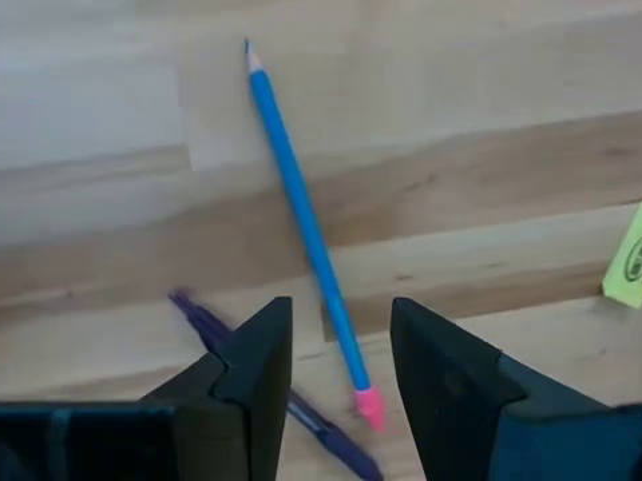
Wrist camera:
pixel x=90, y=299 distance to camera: 20 centimeters
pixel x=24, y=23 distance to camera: 18 centimeters
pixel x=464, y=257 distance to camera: 21 centimeters
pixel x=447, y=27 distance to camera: 20 centimeters
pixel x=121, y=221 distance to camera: 19 centimeters
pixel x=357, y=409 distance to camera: 22 centimeters
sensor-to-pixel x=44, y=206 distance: 19 centimeters
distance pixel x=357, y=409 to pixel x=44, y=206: 18 centimeters
